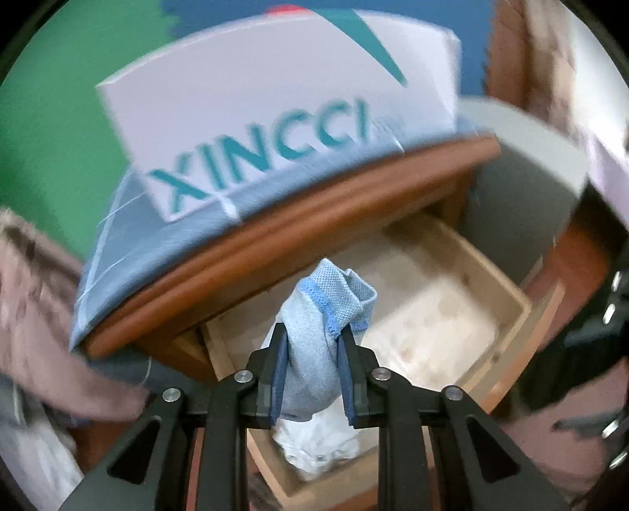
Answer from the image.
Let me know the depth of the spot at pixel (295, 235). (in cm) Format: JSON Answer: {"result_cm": 13.9}
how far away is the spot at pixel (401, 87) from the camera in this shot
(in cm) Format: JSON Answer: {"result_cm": 14.1}
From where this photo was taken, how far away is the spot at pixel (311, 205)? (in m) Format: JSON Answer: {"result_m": 0.137}
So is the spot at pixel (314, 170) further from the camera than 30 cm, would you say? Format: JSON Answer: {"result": false}
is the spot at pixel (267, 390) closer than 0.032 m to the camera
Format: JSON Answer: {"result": false}
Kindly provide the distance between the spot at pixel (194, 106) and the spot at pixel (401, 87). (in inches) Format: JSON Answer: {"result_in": 5.9}
